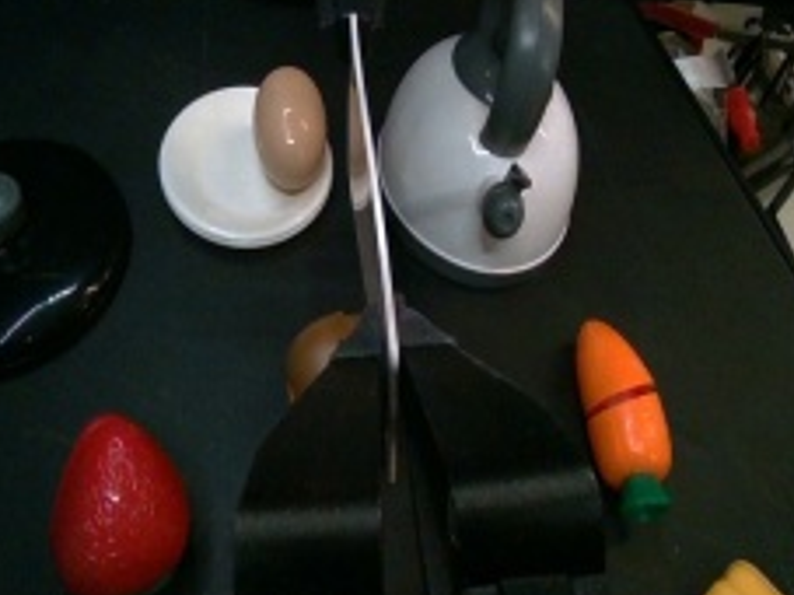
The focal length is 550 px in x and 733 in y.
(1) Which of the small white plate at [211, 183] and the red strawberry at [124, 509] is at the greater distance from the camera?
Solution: small white plate
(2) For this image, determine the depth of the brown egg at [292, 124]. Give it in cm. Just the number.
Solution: 32.7
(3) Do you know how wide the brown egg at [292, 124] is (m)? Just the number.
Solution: 0.043
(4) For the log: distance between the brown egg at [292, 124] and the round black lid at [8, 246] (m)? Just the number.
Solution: 0.159
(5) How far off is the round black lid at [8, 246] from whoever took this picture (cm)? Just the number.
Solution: 28.2
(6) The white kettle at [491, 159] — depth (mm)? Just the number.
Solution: 304
